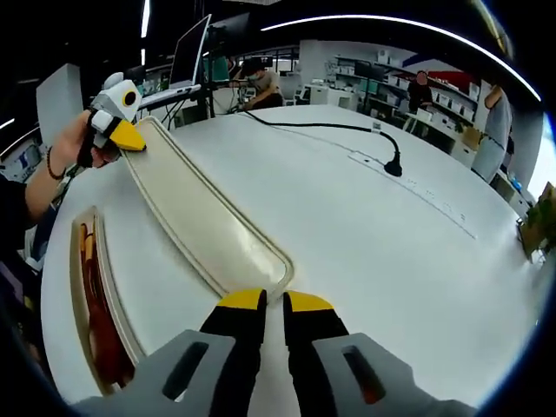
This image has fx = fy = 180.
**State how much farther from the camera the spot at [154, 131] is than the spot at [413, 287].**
4.4 cm

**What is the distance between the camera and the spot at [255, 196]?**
21.4 cm

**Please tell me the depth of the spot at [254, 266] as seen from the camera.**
13.3 cm

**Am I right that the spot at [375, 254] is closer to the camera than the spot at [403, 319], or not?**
No

